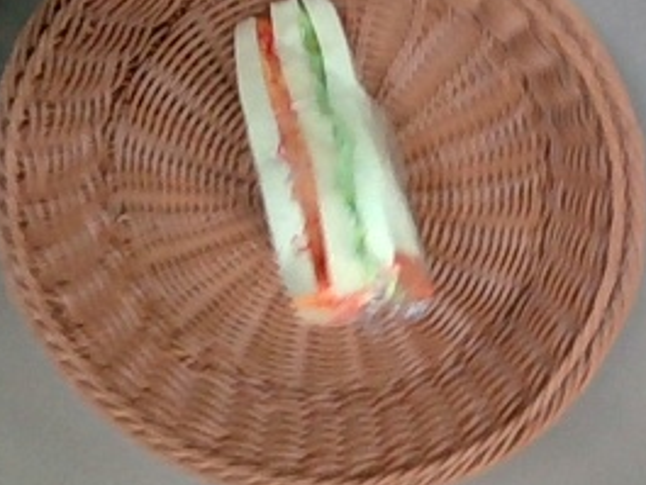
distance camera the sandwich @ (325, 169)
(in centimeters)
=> I'd say 37.1 centimeters.
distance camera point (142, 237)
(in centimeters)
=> I'd say 48.0 centimeters.
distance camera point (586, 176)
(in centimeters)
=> I'd say 41.5 centimeters.
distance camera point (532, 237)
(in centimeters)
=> I'd say 45.3 centimeters.
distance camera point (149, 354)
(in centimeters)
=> I'd say 48.6 centimeters.
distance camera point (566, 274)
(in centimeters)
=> I'd say 43.8 centimeters.
